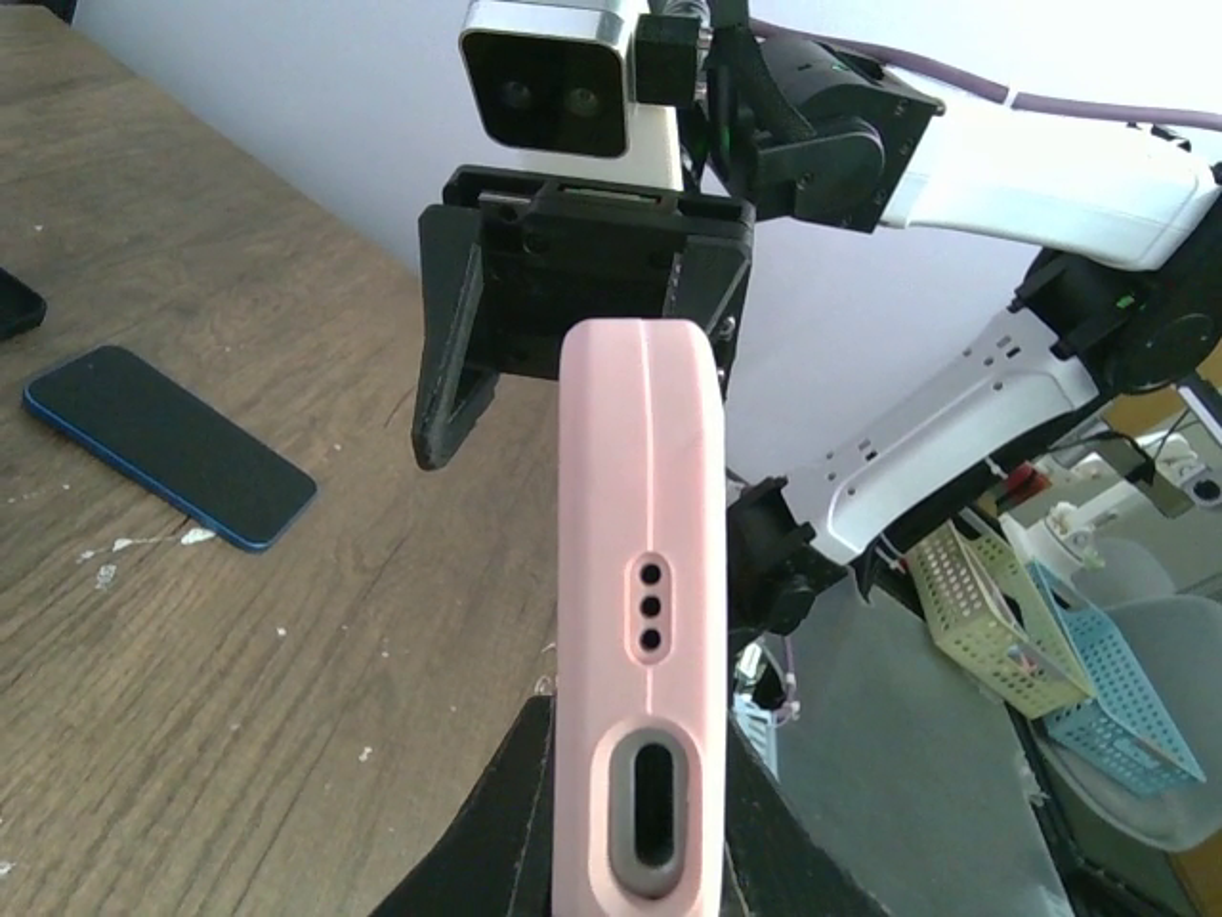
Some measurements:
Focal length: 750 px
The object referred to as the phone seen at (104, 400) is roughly 0.148 m long.
